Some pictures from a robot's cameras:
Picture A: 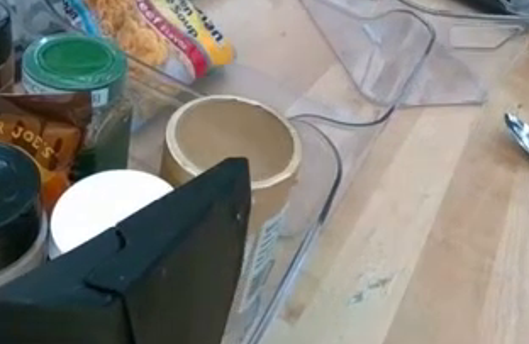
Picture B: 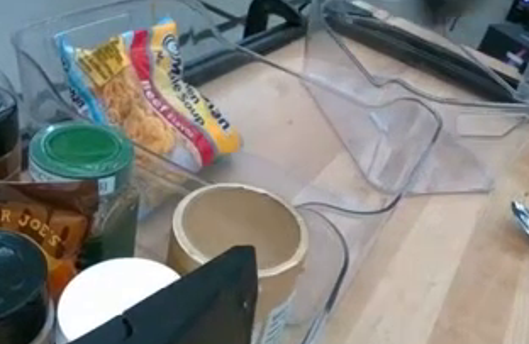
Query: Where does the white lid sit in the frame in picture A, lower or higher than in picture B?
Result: higher
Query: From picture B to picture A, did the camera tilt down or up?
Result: down
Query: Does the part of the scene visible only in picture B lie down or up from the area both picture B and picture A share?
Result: up
